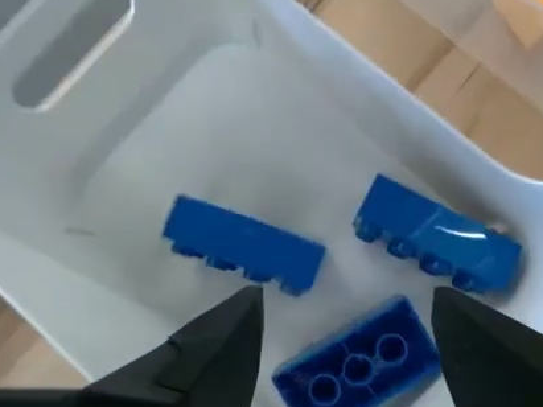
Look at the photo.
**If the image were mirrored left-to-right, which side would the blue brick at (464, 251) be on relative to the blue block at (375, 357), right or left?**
left

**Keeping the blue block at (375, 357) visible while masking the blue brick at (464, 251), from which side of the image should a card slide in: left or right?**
right

